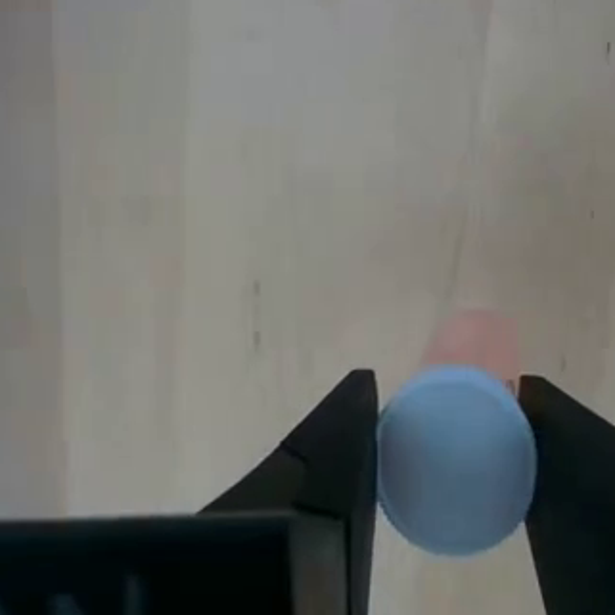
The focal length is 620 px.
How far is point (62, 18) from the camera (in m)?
0.20
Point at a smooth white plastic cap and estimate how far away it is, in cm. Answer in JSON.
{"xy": [456, 458], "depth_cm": 8.9}
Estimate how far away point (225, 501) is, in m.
0.07
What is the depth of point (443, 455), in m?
0.09
